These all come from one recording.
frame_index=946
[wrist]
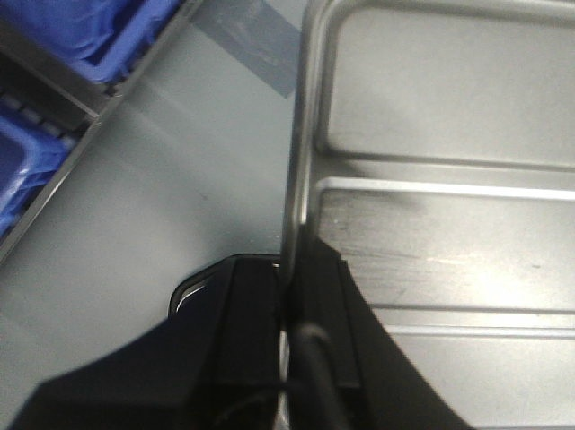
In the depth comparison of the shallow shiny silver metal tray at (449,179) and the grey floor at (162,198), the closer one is the shallow shiny silver metal tray.
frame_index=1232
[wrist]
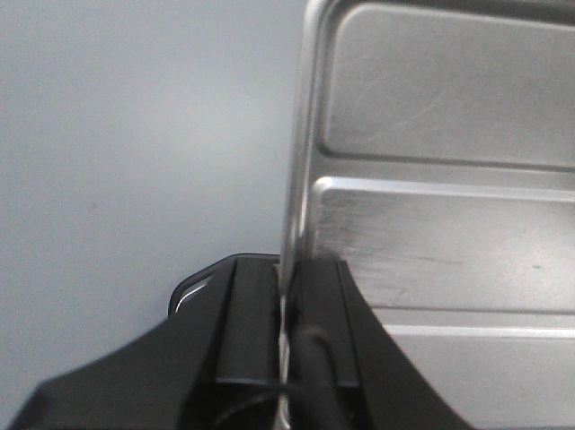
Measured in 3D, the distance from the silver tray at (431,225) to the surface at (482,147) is 1.0 in.
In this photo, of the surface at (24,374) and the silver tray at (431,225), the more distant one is the surface at (24,374).
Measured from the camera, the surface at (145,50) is 35.6 in away.
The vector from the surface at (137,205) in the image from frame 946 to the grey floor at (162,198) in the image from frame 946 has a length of 2.2 in.
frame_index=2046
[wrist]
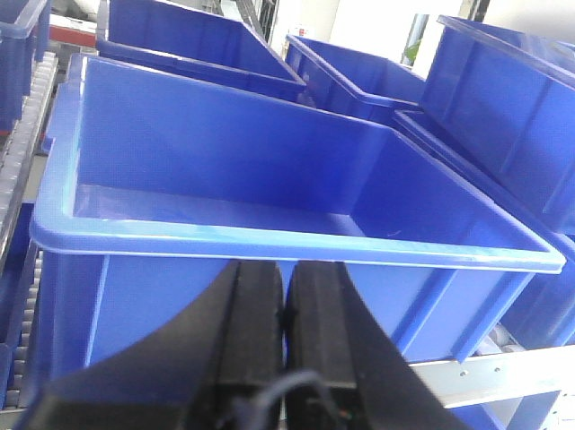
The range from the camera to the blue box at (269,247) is 12.0 in.
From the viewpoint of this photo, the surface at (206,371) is 2.6 in away.
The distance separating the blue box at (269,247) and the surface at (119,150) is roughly 13.6 in.
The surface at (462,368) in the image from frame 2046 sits 20.8 in from the camera.
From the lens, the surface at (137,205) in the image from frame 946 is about 36.3 in away.
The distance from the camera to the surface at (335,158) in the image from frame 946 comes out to 5.2 in.
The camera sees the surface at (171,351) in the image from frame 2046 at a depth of 2.9 in.
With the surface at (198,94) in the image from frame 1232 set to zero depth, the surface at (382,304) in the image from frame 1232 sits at -30.8 in.
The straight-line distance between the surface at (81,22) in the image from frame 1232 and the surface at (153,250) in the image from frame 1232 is 20.2 in.
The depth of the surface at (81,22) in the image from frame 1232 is 38.0 in.
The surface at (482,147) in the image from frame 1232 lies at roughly 4.9 in from the camera.
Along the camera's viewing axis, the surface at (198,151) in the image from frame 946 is 37.3 in out.
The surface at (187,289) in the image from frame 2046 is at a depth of 12.3 in.
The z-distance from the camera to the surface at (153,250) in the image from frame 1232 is 38.3 in.
